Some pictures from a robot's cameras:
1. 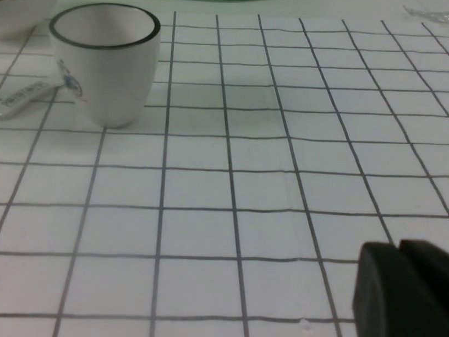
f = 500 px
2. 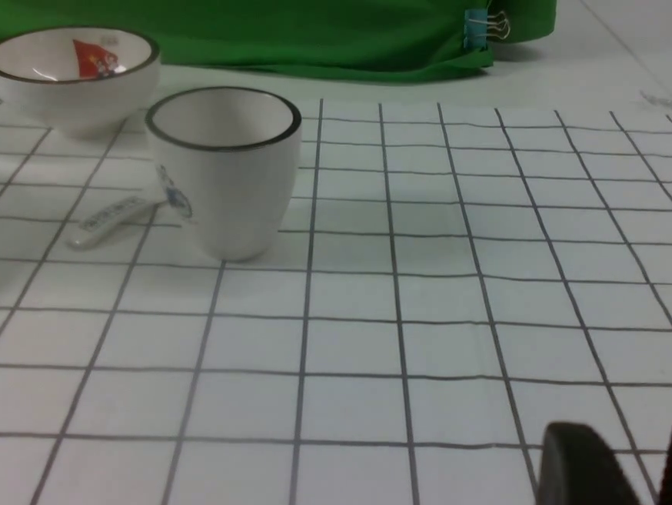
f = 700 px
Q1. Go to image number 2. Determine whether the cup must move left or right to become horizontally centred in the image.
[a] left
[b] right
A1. b

